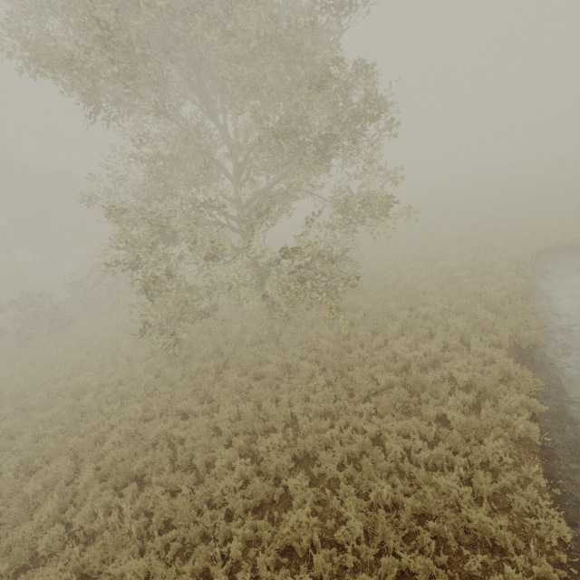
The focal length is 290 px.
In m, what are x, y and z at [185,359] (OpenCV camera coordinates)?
(-4.59, 3.04, 12.72)

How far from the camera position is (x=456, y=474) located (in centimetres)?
569

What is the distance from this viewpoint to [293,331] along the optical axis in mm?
12422

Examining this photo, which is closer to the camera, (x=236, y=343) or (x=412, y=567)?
(x=412, y=567)

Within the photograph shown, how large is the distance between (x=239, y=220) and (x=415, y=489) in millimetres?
10130

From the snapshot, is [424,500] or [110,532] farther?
[110,532]

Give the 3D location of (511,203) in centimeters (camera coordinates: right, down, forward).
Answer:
(1761, -688, 2305)

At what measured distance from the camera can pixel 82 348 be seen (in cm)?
1580

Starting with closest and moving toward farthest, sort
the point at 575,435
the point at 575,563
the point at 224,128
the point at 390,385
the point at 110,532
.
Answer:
the point at 575,563 → the point at 110,532 → the point at 575,435 → the point at 390,385 → the point at 224,128

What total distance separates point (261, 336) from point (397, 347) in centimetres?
550

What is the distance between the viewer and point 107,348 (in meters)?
14.4

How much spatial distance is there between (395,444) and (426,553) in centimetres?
208

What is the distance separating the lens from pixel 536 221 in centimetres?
1794

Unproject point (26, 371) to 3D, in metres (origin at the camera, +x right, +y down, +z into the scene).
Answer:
(-13.48, 4.15, 14.84)

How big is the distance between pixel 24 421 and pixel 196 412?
259 inches

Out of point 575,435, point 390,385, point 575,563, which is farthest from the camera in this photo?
point 390,385

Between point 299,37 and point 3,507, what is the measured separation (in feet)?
48.6

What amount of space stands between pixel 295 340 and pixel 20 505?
8977mm

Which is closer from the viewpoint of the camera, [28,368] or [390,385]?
[390,385]

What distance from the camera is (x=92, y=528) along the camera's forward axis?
6.57 metres

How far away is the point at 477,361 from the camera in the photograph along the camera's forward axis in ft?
27.7

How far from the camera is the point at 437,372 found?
850cm
